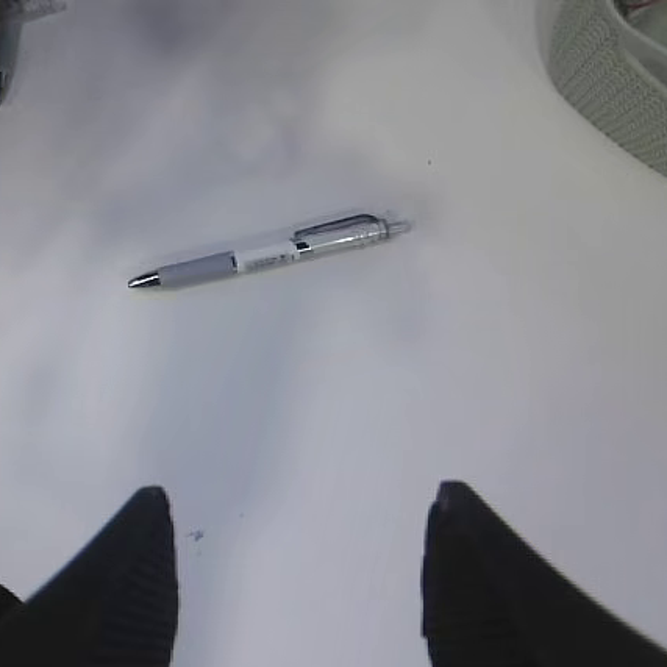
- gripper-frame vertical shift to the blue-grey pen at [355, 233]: Down: 0.04 m.
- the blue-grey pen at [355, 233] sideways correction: Right: 0.04 m.
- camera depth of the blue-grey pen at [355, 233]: 0.40 m.
